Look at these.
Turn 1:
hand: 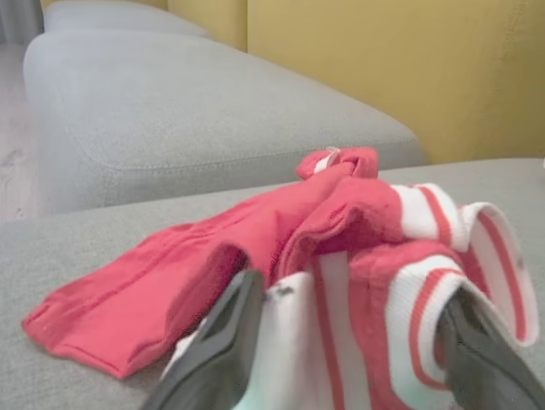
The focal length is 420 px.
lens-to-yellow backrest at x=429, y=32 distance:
0.74 metres
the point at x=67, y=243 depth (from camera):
0.28 metres
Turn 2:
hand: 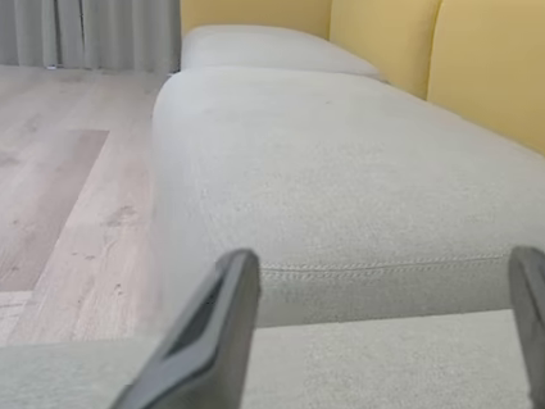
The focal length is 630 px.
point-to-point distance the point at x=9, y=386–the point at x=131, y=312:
0.82 metres
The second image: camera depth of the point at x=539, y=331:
0.08 metres
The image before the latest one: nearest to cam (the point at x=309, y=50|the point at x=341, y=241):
The point at x=341, y=241
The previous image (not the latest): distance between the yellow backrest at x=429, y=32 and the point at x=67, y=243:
0.70 metres
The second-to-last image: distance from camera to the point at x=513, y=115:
0.66 metres
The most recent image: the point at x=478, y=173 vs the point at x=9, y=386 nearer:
The point at x=9, y=386
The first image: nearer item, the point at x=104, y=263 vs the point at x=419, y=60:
The point at x=104, y=263
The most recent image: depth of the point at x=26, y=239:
1.40 metres
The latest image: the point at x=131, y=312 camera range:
1.12 metres
